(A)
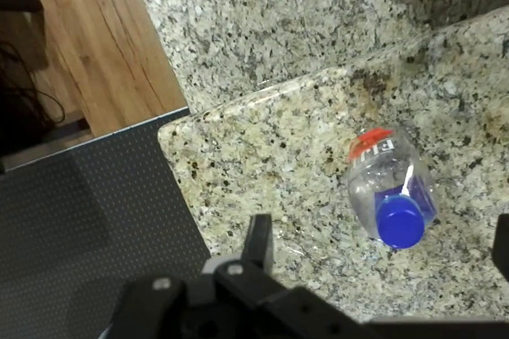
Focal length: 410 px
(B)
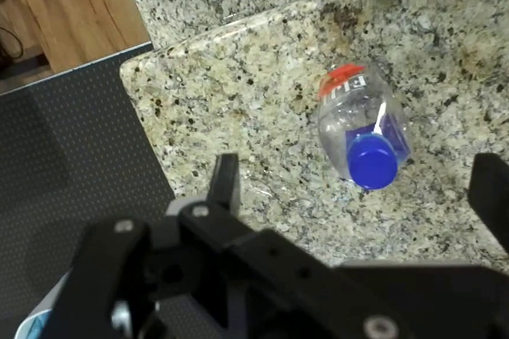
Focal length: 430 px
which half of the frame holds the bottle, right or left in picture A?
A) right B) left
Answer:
A
